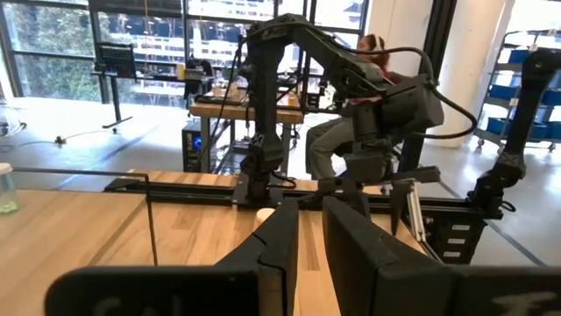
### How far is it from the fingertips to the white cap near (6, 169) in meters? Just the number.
0.422

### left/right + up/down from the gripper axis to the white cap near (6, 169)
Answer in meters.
left: 0.351 / down: 0.073

